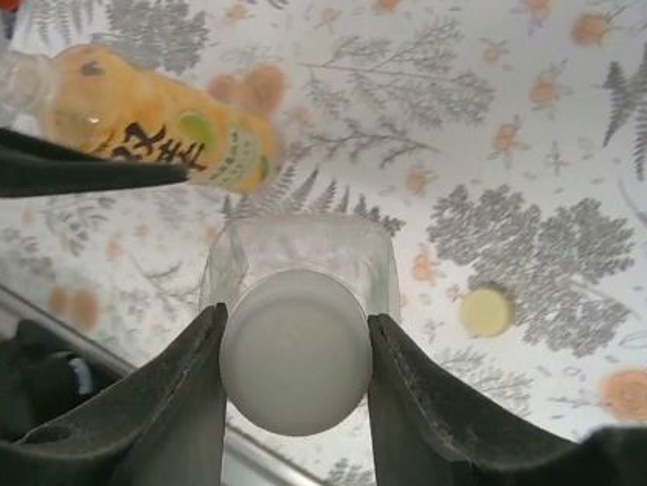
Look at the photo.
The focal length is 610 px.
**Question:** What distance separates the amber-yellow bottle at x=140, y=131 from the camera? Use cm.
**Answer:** Close to 34.4 cm.

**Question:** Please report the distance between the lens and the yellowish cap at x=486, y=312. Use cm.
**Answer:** That's 37.9 cm.

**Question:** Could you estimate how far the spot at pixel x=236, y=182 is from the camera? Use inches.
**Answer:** It's about 17.3 in away.

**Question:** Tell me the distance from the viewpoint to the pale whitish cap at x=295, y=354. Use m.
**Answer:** 0.125 m or so.

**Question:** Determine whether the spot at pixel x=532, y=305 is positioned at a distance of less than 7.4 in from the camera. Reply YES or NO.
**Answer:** NO

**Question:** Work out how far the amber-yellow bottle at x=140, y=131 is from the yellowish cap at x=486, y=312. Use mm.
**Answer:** Best guess: 233 mm.

